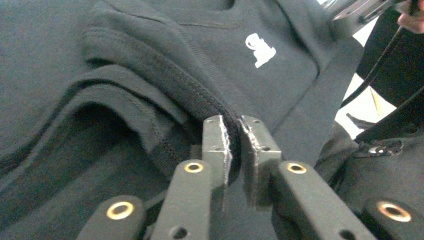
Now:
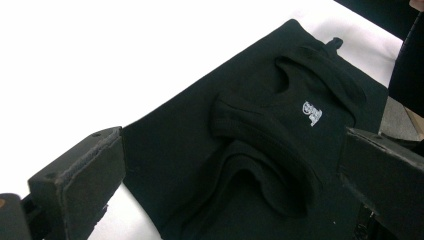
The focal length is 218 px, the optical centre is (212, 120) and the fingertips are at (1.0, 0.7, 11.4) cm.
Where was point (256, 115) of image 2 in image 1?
[151, 23]
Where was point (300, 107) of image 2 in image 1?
[243, 38]
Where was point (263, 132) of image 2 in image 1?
[159, 51]
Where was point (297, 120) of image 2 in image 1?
[233, 52]
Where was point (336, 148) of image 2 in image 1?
[286, 100]
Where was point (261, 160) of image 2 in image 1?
[149, 98]
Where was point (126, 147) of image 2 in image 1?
out of view
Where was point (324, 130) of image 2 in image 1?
[274, 74]
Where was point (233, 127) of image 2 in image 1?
[112, 42]
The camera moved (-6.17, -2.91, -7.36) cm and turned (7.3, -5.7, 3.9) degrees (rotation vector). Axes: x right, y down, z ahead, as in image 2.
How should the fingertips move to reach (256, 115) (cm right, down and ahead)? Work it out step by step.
Match in image 1: (151, 23)
Lens distortion: small
With the camera's turn undone = (151, 23) rotated by (-7.3, 5.7, -3.9) degrees = (171, 60)
Disparity in x = 171 − 256 = -85 px
Pixels from centre = 171 − 212 = -41 px
Depth = (focal length × move right − pixels from centre × move ahead) / disparity = (218 × (-6.17) − (-41) × (-7.36)) / (-85) = (-1345.06 − 301.76) / (-85) = -1646.82 / (-85) = 19.4 cm
Right of the camera = (x − centre x) × depth / focal length = (256 − 212) × 19.4 / 218 = 3.9 cm
Down from the camera = (y − centre y) × depth / focal length = (115 − 120) × 19.4 / 218 = -0.4 cm
From the fingertips = (right, down, depth) − fingertips = (3.9, -0.4, 19.4) − (1.0, 0.7, 11.4) = (2.9, -1.1, 8.0) cm
If I closed now, would that point be between the fingertips? no
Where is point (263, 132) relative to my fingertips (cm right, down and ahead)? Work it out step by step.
Match in image 1: (159, 51)
Lens distortion: small
With the camera's turn undone = (159, 51) rotated by (-7.3, 5.7, -3.9) degrees = (179, 84)
Disparity in x = 179 − 263 = -84 px
Pixels from centre = 179 − 212 = -33 px
Depth = (focal length × move right − pixels from centre × move ahead) / disparity = (218 × (-6.17) − (-33) × (-7.36)) / (-84) = (-1345.06 − 242.88) / (-84) = -1587.94 / (-84) = 18.9 cm
Right of the camera = (x − centre x) × depth / focal length = (263 − 212) × 18.9 / 218 = 4.4 cm
Down from the camera = (y − centre y) × depth / focal length = (132 − 120) × 18.9 / 218 = 1.0 cm
From the fingertips = (right, down, depth) − fingertips = (4.4, 1.0, 18.9) − (1.0, 0.7, 11.4) = (3.4, 0.3, 7.5) cm
If I closed now, would that point be between the fingertips? no
